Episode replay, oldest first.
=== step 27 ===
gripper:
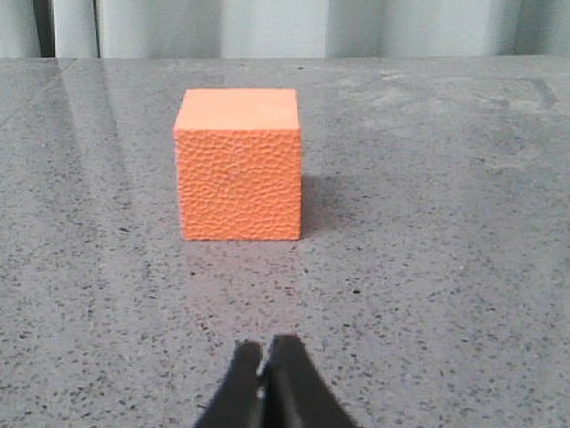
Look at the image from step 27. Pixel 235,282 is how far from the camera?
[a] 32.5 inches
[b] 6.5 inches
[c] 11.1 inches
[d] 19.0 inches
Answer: [c] 11.1 inches
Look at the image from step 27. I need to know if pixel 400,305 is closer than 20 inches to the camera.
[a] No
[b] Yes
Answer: [b] Yes
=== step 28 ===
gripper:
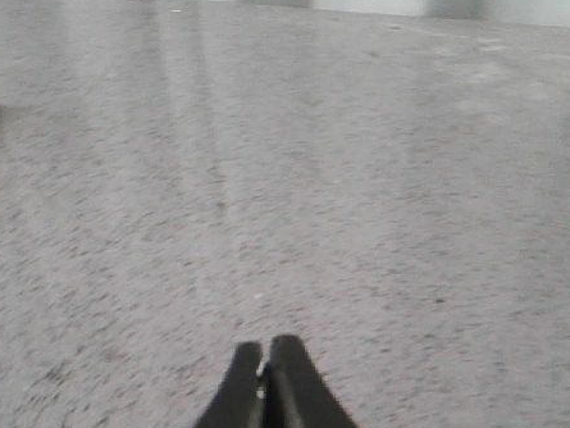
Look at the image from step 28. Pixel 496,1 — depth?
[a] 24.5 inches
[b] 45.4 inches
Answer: [a] 24.5 inches
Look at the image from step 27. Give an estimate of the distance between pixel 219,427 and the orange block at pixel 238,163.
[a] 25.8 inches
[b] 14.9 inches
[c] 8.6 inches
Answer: [c] 8.6 inches
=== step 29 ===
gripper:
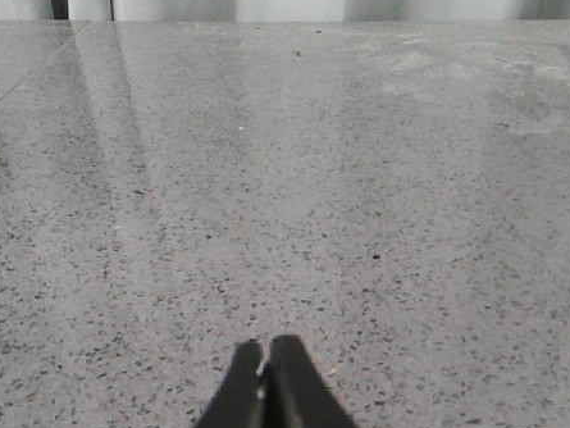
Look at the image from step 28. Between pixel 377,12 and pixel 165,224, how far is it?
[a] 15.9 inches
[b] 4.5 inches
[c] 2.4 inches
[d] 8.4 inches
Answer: [a] 15.9 inches
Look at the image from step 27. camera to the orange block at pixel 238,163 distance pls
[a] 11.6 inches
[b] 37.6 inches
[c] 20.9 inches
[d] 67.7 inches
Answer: [a] 11.6 inches
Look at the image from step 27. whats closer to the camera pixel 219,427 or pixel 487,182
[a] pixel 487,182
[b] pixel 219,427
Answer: [b] pixel 219,427
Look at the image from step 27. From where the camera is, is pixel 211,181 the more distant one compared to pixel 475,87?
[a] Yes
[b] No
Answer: [b] No
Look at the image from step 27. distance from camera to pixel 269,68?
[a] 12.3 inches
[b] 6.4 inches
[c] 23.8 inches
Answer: [c] 23.8 inches
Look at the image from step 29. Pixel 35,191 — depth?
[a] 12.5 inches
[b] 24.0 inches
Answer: [a] 12.5 inches
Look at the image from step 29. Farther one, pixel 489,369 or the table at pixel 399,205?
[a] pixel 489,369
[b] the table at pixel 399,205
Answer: [b] the table at pixel 399,205
